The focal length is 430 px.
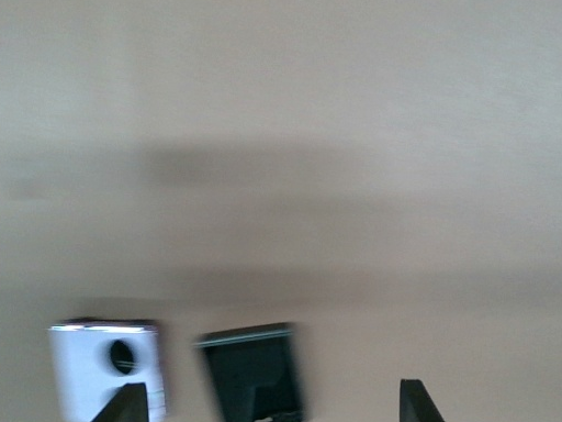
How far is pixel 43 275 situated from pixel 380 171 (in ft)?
0.90

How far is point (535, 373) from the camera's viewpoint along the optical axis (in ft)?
1.01

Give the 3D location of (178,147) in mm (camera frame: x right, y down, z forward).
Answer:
(-73, -45, 311)

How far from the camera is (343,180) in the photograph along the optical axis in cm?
30.1

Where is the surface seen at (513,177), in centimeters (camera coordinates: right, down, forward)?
(16.0, -2.3, 28.6)

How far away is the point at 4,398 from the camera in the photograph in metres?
0.37

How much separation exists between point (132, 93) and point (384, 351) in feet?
0.87

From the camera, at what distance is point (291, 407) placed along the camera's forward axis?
1.063ft

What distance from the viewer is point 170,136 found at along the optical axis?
1.019 ft

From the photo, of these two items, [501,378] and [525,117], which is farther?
[501,378]

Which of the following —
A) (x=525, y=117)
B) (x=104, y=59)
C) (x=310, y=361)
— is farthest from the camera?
(x=310, y=361)

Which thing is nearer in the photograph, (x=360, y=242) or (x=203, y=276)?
(x=360, y=242)

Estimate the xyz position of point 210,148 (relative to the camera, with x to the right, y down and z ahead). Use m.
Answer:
(-0.050, -0.044, 0.309)

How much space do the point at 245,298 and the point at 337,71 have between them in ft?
0.58

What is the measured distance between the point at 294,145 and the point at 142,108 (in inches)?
4.39

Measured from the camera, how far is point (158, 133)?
311 mm

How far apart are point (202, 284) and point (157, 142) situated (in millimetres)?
111

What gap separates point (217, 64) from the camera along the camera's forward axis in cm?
29.7

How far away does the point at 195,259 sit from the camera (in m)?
0.33

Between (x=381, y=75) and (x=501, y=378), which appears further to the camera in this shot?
(x=501, y=378)

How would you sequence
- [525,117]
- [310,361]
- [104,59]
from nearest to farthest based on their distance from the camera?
[525,117] → [104,59] → [310,361]

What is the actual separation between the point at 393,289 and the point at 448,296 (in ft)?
0.13

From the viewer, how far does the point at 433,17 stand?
27.4 cm
